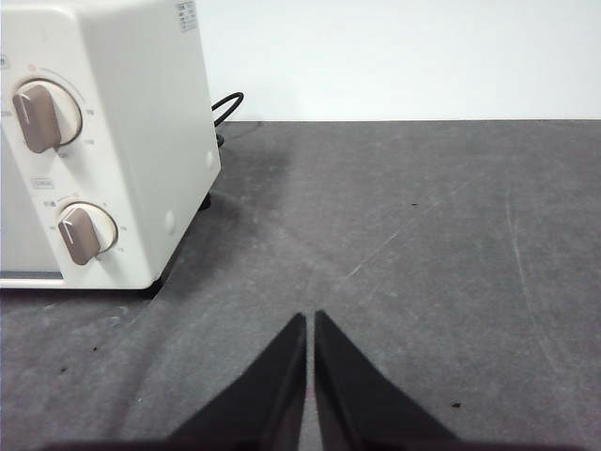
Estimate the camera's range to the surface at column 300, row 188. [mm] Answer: Close to 488 millimeters.
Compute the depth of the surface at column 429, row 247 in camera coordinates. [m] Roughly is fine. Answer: Somewhere near 0.38 meters.
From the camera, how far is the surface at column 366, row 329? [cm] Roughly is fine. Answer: I'd say 30 centimeters.
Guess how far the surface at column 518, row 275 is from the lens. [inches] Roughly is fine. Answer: Somewhere near 13 inches.
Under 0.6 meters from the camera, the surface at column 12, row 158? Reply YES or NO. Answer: YES
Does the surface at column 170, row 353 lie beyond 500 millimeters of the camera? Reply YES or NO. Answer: NO
